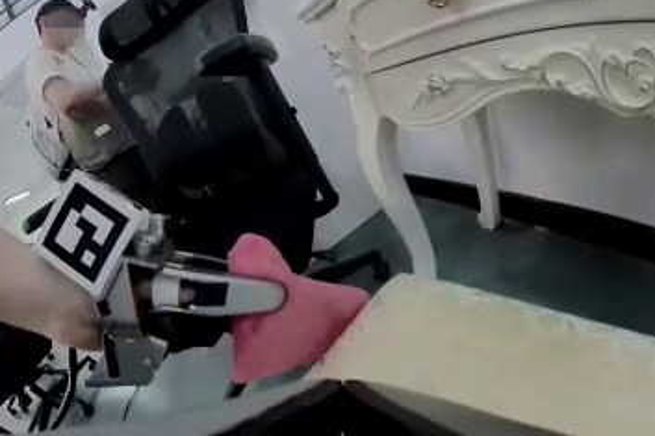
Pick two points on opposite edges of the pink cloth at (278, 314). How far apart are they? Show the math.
Physical span: about 11.0 cm
Edge pixels: (242, 383), (299, 276)
Apparent span = sqrt((299 - 242)^2 + (383 - 276)^2) = 121 px
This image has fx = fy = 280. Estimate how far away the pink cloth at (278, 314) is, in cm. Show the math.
Distance from the camera = focal length * physical span / apparent span = 280 * 11.0 / 121 = 25.5 cm
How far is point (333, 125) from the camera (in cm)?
109.3
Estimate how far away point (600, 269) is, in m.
0.607
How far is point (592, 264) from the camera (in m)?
0.631
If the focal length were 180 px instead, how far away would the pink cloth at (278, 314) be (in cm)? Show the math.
Distance from the camera = focal length * physical span / apparent span = 180 * 11.0 / 121 = 16.4 cm
